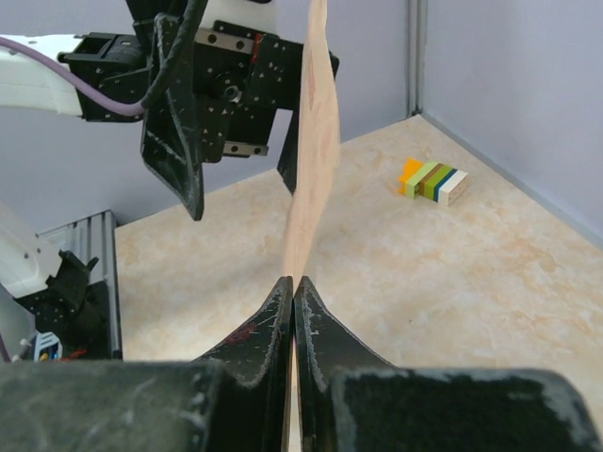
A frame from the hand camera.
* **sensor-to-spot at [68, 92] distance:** 34.3 cm.
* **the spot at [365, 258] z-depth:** 65.3 cm.
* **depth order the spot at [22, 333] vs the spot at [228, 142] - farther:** The spot at [22, 333].
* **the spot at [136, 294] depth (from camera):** 68.3 cm.
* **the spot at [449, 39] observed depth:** 78.1 cm.
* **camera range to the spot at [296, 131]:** 30.9 cm.
